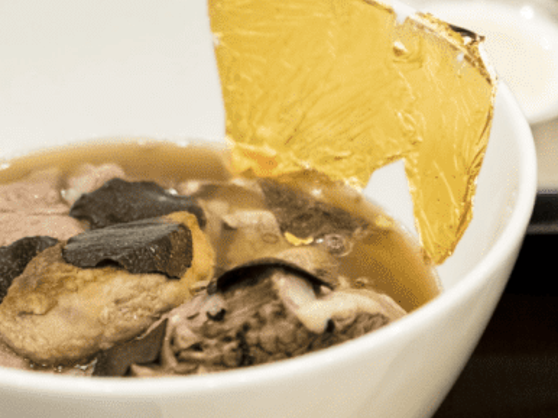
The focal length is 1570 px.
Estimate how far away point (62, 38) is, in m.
0.40
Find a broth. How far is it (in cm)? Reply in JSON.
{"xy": [214, 190], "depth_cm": 40.0}
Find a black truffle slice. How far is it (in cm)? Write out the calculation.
Pixel: (130, 203)
Opposite edges: (73, 204), (195, 201)
Apparent size = sqrt((195 - 73)^2 + (204 - 201)^2) = 122 px
Actual size: about 2.9 cm
Distance from the camera = focal length * actual size / apparent size = 1570 * 2.9 / 122 = 37.3 cm
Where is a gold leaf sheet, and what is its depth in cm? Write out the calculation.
Pixel: (350, 91)
Opposite edges: (208, 2), (480, 167)
Apparent size = sqrt((480 - 208)^2 + (167 - 2)^2) = 318 px
Actual size: about 7.7 cm
Distance from the camera = focal length * actual size / apparent size = 1570 * 7.7 / 318 = 38.0 cm
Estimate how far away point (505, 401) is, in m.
0.37
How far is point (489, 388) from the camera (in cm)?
37.7
